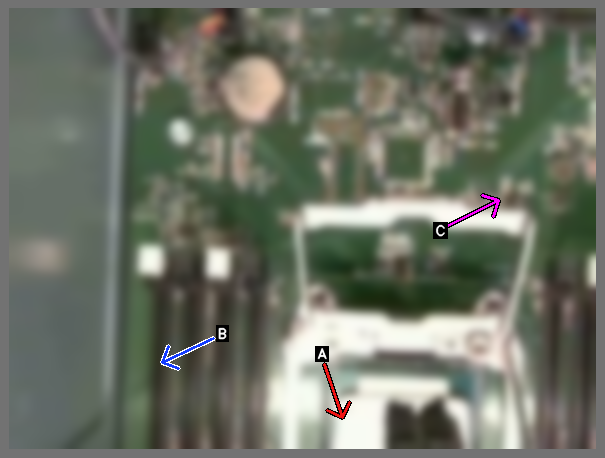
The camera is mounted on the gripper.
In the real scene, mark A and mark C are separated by eight centimetres, point to point.
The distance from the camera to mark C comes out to twenty-four centimetres.
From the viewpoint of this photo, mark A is twenty-four centimetres away.
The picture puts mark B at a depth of twenty-five centimetres.
